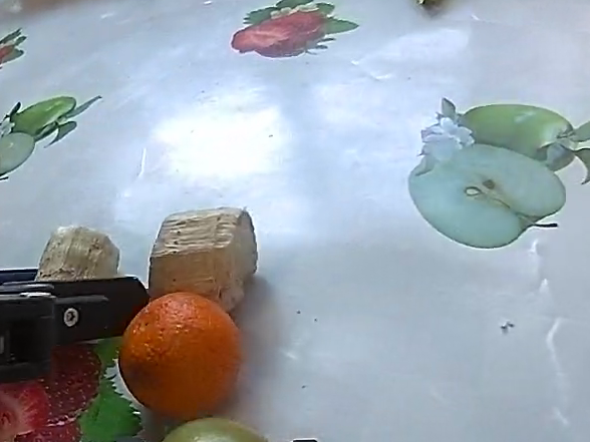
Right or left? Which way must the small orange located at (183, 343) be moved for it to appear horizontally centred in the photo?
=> Right
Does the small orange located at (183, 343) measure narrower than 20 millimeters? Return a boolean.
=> False
